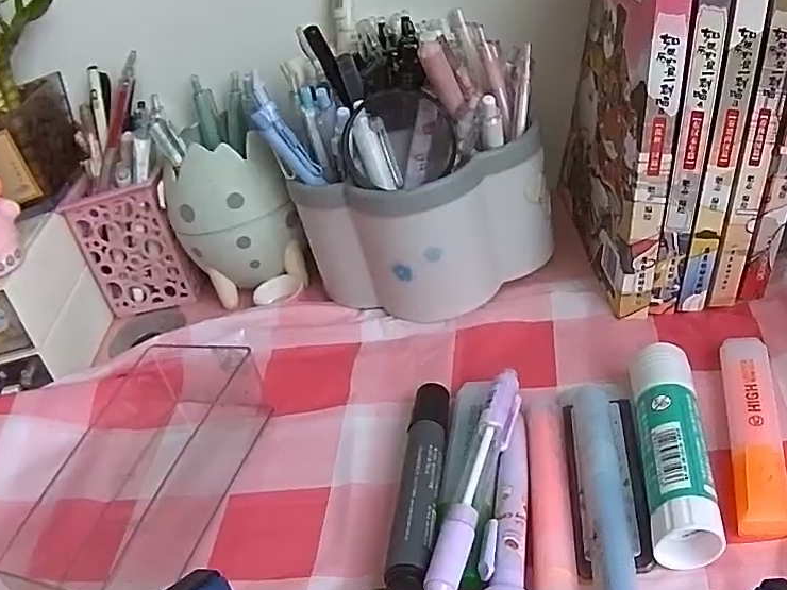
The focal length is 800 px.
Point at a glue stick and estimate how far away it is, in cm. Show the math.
Location: (689, 540)
Opposite edges: (643, 461), (707, 452)
Apparent size = √((707 - 643)² + (461 - 452)²) = 65 px
True size ≈ 2.7 cm
Depth = focal length · true size / apparent size = 800 · 2.7 / 65 = 33.2 cm
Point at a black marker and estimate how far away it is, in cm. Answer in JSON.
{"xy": [430, 425], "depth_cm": 37.5}
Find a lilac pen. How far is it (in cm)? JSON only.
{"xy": [500, 416], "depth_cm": 36.6}
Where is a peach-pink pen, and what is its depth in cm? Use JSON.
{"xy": [548, 469], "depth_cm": 35.0}
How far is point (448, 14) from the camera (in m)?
0.466
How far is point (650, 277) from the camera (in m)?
0.418
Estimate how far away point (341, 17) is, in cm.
44.4
